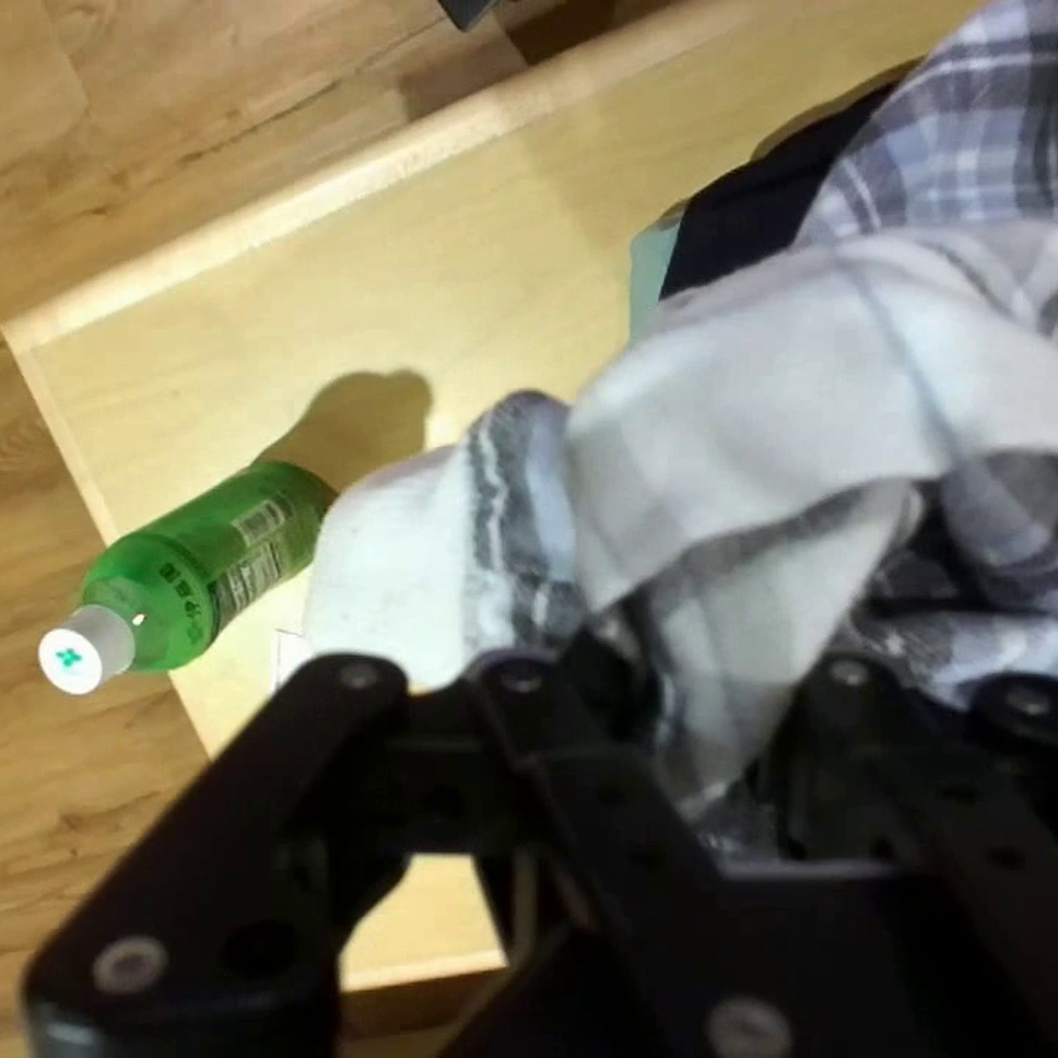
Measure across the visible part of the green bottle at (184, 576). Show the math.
Physical size ≈ 5.9 cm
Edge pixels: (143, 527), (225, 625)
Size in pixels = √((225 - 143)² + (625 - 527)²) = 128 px
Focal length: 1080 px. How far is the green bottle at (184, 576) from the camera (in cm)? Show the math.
Depth = focal length × physical size / size in pixels = 1080 × 5.9 / 128 = 49.8 cm
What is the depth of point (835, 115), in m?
0.464
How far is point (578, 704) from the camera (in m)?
0.119
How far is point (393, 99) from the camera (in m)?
0.978
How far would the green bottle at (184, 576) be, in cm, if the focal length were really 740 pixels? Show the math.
Depth = focal length × physical size / size in pixels = 740 × 5.9 / 128 = 34.1 cm
